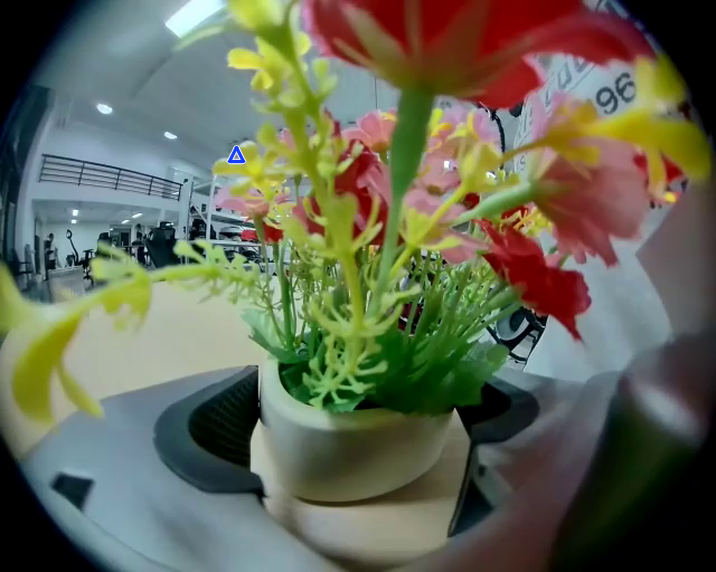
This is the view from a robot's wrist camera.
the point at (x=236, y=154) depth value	2.35 meters
